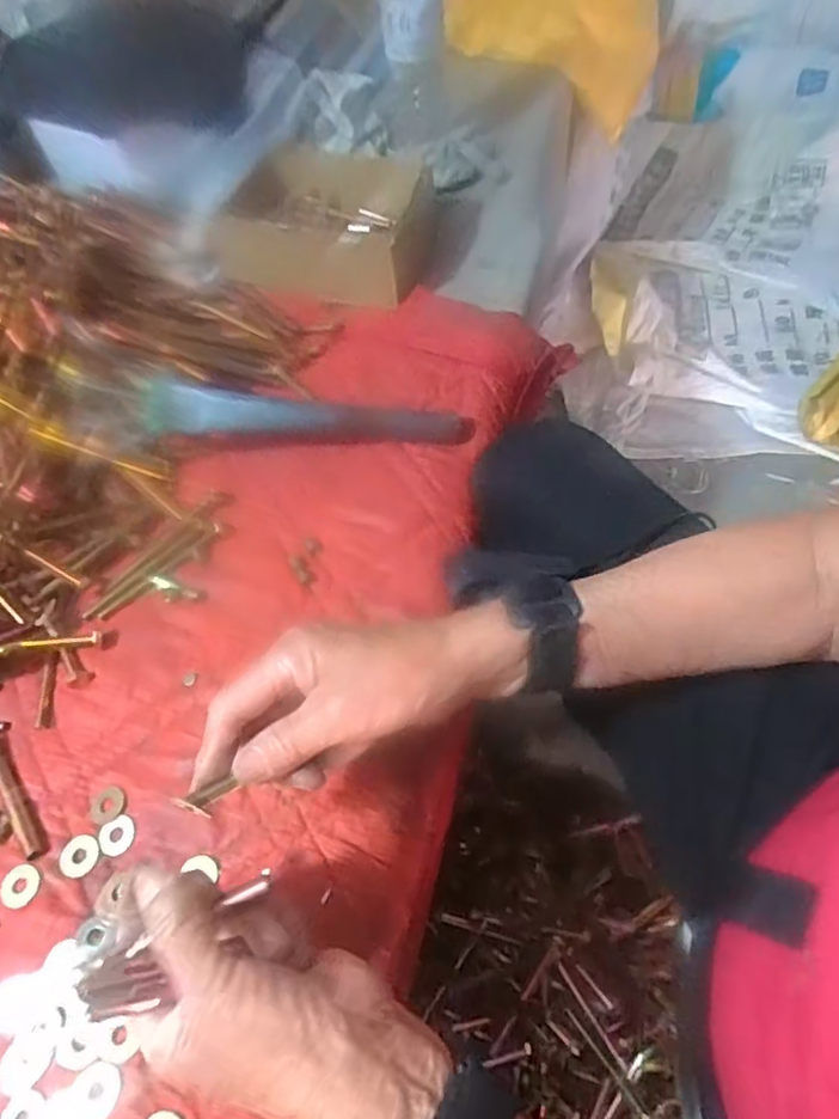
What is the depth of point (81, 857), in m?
0.391
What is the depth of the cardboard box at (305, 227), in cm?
67.2
